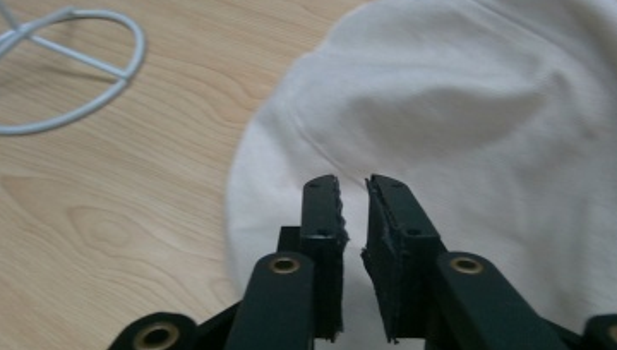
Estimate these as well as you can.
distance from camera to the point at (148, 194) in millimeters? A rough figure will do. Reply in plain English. Roughly 212 millimeters from the viewpoint.
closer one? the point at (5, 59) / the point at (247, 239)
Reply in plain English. The point at (247, 239), I think.
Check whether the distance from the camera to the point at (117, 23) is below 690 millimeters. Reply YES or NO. YES
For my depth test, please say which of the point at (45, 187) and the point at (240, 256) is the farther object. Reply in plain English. I'd go with the point at (45, 187).
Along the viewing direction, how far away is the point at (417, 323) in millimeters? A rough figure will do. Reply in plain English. Depth: 76 millimeters.
